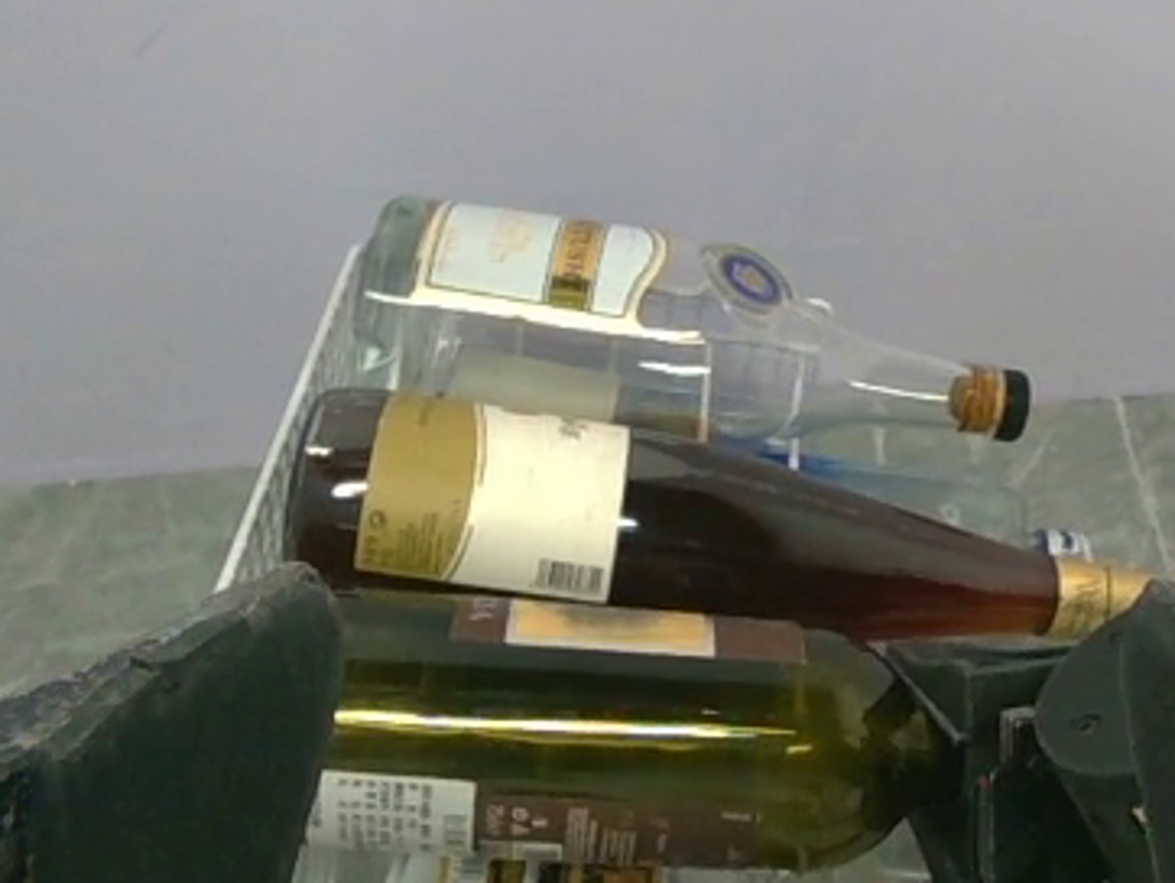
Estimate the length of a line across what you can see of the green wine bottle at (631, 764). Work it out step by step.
True span ≈ 7.2 cm
Edge pixels: (625, 866), (642, 610)
Span in pixels = √((642 − 625)² + (866 − 610)²) = 257 px
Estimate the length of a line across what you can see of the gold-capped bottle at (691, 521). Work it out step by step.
True span ≈ 28.0 cm
Edge pixels: (293, 482), (1094, 562)
Span in pixels = √((1094 − 293)² + (562 − 482)²) = 805 px
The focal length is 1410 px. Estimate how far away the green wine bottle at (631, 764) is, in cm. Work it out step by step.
Depth = focal length × true span ÷ span in pixels = 1410 × 7.2 ÷ 257 = 39.5 cm
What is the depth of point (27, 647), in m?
0.582
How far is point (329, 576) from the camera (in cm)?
44.7
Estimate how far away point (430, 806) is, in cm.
38.1
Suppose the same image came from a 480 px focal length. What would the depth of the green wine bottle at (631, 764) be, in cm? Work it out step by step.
Depth = focal length × true span ÷ span in pixels = 480 × 7.2 ÷ 257 = 13.4 cm
